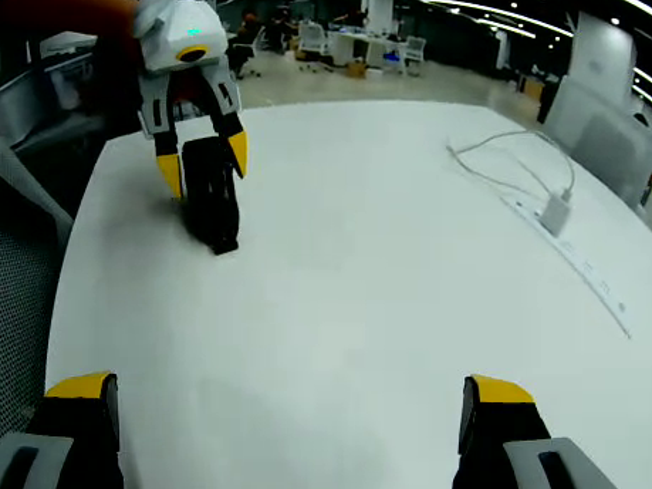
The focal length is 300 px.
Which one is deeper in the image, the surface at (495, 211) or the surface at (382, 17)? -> the surface at (382, 17)
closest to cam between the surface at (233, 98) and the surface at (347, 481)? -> the surface at (347, 481)
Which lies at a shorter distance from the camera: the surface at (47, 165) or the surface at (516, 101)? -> the surface at (47, 165)
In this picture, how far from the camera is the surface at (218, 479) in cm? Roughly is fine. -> 13 cm
